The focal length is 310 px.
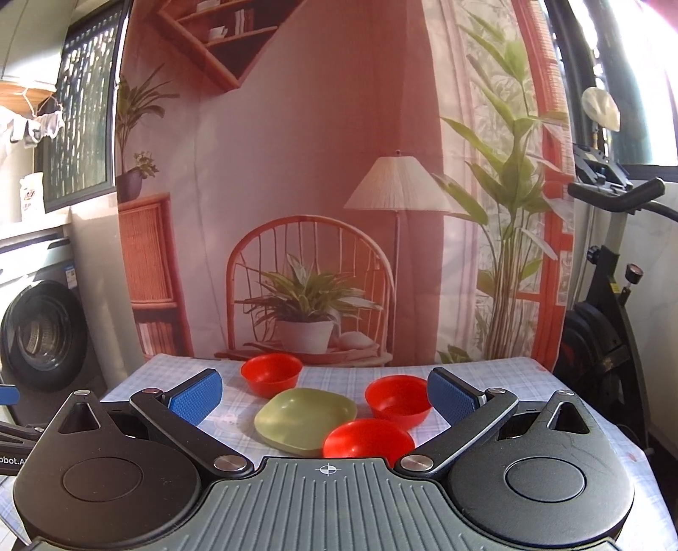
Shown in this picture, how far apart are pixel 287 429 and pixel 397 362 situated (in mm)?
406

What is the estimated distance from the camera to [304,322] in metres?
0.770

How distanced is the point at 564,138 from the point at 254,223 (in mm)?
826

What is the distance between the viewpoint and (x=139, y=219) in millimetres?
730

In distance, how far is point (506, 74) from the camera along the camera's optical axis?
537 millimetres

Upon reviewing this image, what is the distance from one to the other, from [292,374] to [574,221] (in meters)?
0.799

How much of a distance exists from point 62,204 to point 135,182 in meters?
0.984

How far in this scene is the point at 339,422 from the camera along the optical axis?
47.9 centimetres

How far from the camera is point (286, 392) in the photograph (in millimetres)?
531

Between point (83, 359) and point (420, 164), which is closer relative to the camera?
point (420, 164)

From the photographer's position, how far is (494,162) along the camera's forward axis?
24.11 inches

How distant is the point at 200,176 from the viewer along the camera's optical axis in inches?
27.14

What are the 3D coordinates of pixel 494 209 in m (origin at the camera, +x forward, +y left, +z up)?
(0.646, -0.398, 0.202)

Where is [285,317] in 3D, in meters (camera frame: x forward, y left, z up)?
(0.773, 0.095, -0.054)

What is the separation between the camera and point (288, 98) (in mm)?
618

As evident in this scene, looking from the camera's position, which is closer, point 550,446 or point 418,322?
point 550,446
